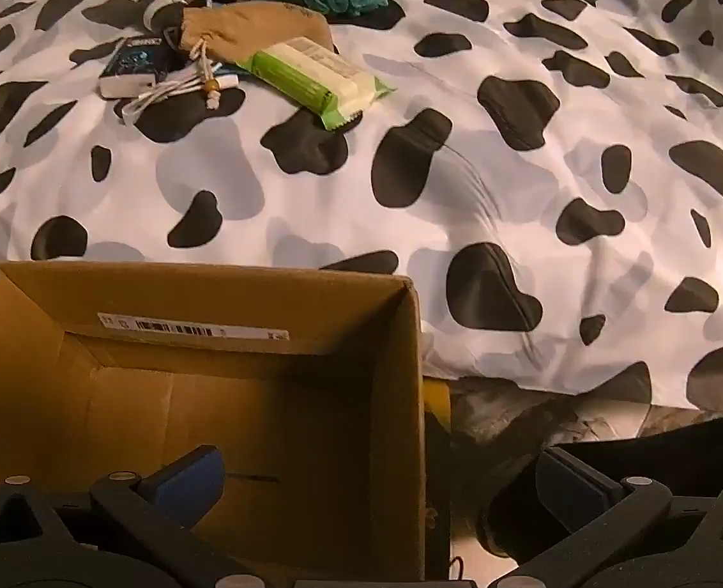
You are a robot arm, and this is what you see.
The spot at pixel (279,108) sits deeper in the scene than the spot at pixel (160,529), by 10 inches.
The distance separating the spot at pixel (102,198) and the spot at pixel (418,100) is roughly 9 inches.
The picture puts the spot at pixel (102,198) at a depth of 11 inches.
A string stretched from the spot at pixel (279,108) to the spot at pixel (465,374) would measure 9 inches.
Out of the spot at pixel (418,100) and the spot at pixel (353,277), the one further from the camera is the spot at pixel (418,100).
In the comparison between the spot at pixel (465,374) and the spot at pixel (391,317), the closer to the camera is the spot at pixel (391,317).
